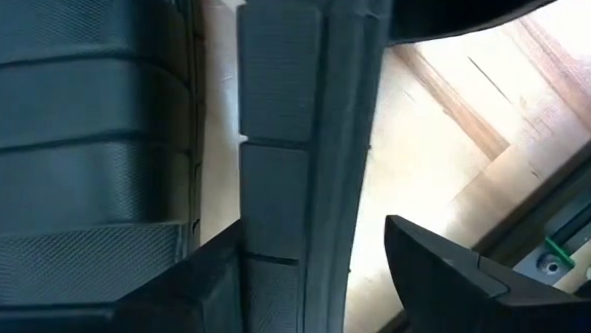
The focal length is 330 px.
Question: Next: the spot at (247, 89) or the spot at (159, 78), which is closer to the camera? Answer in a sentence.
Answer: The nearer one is the spot at (247, 89).

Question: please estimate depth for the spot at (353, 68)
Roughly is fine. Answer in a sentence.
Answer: Its depth is about 7 cm.

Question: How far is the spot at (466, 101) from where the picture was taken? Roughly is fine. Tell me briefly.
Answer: About 15 cm.

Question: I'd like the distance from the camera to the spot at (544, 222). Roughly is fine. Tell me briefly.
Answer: Roughly 14 cm.

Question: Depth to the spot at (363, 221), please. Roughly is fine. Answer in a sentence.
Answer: The camera is 16 cm from the spot at (363, 221).

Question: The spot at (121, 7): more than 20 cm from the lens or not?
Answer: no

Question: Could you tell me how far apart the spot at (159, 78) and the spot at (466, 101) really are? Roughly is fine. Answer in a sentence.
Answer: It's about 13 cm.

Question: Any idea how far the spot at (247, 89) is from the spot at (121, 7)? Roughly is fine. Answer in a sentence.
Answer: It's about 6 cm.

